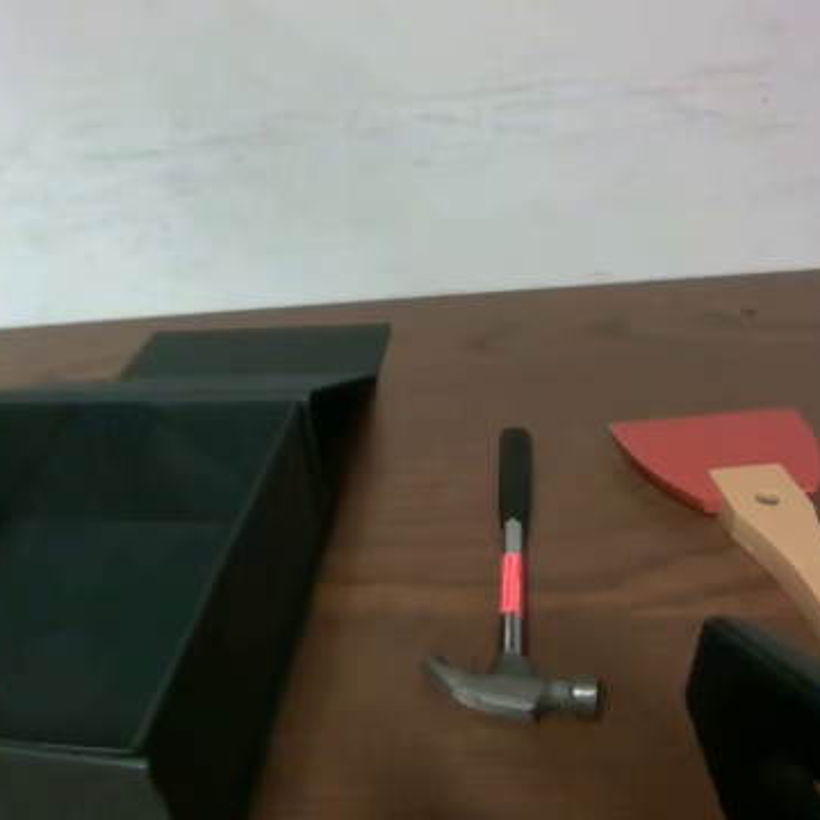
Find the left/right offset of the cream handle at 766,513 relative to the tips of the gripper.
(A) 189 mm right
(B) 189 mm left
A
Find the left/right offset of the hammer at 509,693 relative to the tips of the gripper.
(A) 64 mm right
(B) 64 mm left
A
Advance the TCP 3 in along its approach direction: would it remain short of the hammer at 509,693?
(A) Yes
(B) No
A
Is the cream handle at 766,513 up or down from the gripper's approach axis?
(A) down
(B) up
A
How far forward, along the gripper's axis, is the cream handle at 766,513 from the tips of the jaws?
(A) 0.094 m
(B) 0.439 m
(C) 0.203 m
C
